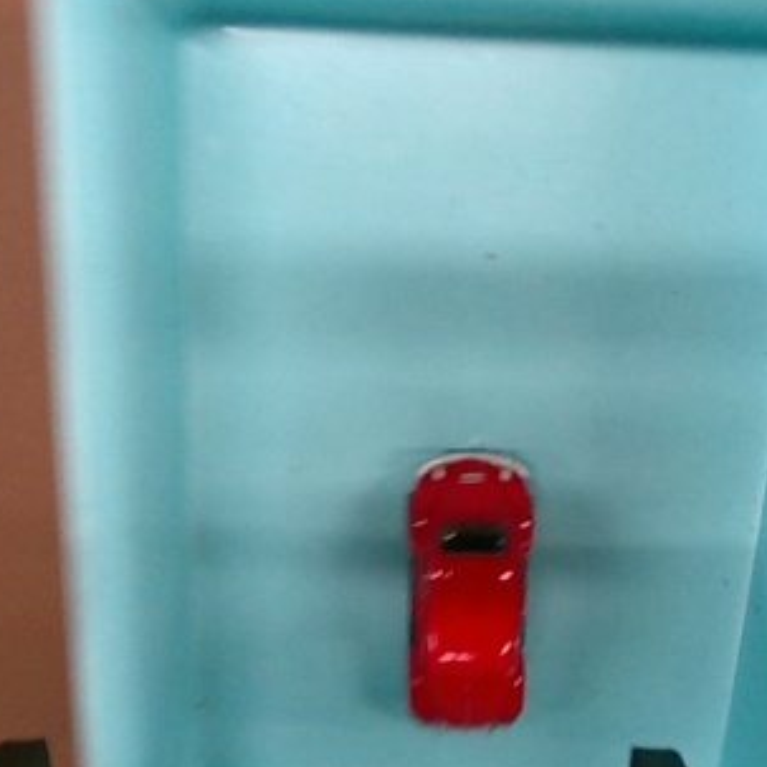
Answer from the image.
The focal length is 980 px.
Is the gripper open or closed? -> The gripper is open, with its two dark tips far apart.
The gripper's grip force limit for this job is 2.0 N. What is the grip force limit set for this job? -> The grip force limit is 2.0 N.
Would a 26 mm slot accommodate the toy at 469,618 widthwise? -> No.
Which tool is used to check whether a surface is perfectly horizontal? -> A spirit level is used to check that.
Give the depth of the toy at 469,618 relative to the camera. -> 343 mm or so.
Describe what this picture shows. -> A small red toy car sits on the floor of a light blue bin or tray, seen from above, with two dark gripper tips at the bottom edge and a brown surface on the left.
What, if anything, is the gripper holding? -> The gripper is not holding anything.
